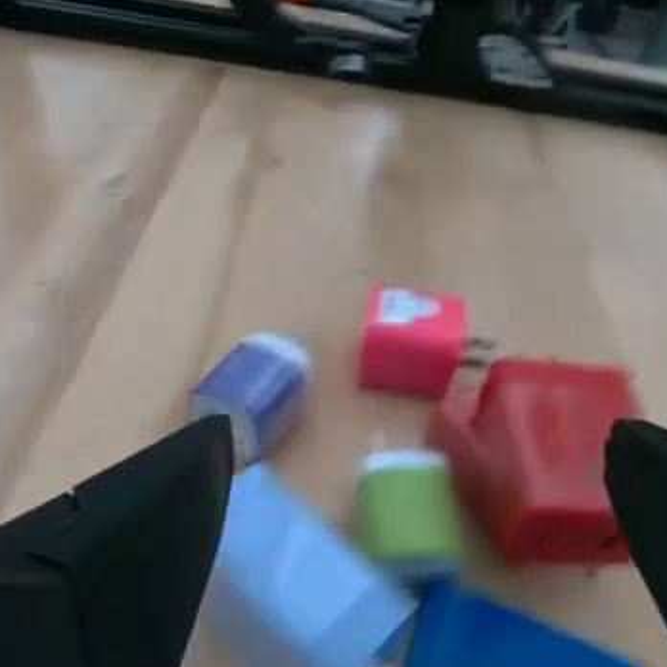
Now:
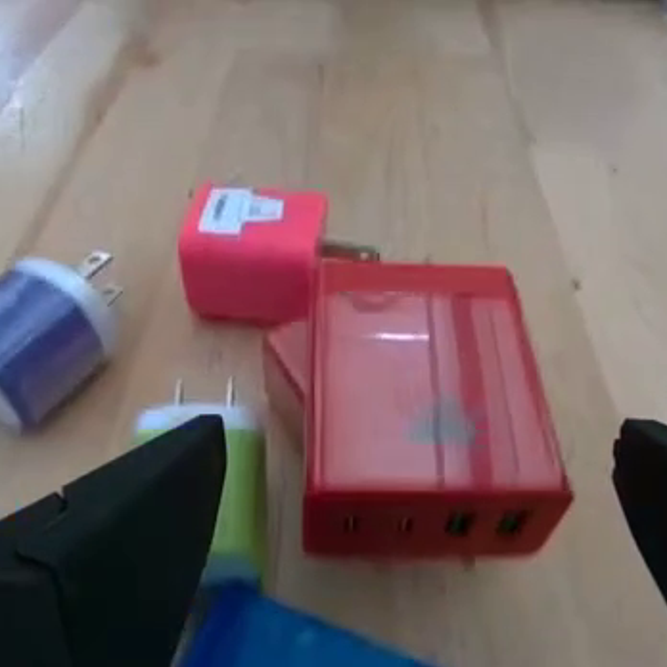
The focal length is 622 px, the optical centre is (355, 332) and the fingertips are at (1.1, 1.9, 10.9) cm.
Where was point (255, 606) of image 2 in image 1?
[459, 595]
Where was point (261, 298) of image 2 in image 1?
[422, 374]
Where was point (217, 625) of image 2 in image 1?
[435, 606]
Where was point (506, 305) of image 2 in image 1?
[620, 396]
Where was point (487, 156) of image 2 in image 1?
[554, 265]
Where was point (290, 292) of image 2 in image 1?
[441, 371]
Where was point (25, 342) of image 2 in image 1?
[269, 396]
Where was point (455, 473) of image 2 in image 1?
[603, 503]
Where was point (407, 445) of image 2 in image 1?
[574, 484]
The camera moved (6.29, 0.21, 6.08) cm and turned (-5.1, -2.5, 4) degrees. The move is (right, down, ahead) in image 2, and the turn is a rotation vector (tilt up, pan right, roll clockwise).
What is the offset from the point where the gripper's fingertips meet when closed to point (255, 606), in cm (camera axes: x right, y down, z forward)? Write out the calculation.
Same point in image 1: (459, 595)
Lens distortion: small
Corrected for the turn = (459, 595) rotated by (5.1, 2.5, -4) degrees = (499, 525)
Shift in x = 499 - 255 = 244 px
Pixels from centre = 499 - 355 = 144 px
Depth = (focal length × move right - pixels from centre × move ahead) / shift = (622 × 6.29 - 144 × 6.08) / 244 = (3912.38 - 875.52) / 244 = 3036.86 / 244 = 12.4 cm
Right of the camera = (x - centre x) × depth / focal length = (255 - 355) × 12.4 / 622 = -2.0 cm
Down from the camera = (y - centre y) × depth / focal length = (606 - 332) × 12.4 / 622 = 5.5 cm
From the fingertips = (right, down, depth) - fingertips = (-2.0, 5.5, 12.4) - (1.1, 1.9, 10.9) = (-3.1, 3.6, 1.5) cm
If I closed now, would that point be between the fingertips? no
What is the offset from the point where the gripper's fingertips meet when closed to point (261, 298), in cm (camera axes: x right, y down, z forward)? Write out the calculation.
Same point in image 1: (422, 374)
Lens distortion: small
Corrected for the turn = (422, 374) rotated by (5.1, 2.5, -4) degrees = (450, 313)
Shift in x = 450 - 261 = 189 px
Pixels from centre = 450 - 355 = 95 px
Depth = (focal length × move right - pixels from centre × move ahead) / shift = (622 × 6.29 - 95 × 6.08) / 189 = (3912.38 - 577.6) / 189 = 3334.78 / 189 = 17.6 cm
Right of the camera = (x - centre x) × depth / focal length = (261 - 355) × 17.6 / 622 = -2.7 cm
Down from the camera = (y - centre y) × depth / focal length = (298 - 332) × 17.6 / 622 = -1.0 cm
From the fingertips = (right, down, depth) - fingertips = (-2.7, -1.0, 17.6) - (1.1, 1.9, 10.9) = (-3.8, -2.9, 6.7) cm
If I closed now, would that point be between the fingertips? no
